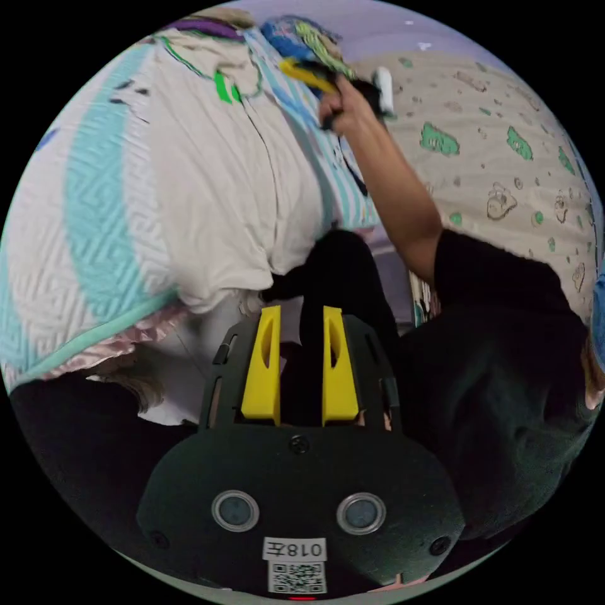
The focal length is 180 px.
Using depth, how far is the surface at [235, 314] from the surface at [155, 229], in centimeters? ~67.9cm
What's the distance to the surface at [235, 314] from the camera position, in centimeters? Roughly 76.6cm.
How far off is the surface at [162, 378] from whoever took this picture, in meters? 0.470m, roughly.
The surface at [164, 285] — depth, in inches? 5.8in, roughly.
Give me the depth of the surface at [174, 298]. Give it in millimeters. The depth is 165mm.
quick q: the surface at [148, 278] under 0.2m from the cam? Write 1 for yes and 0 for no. 1
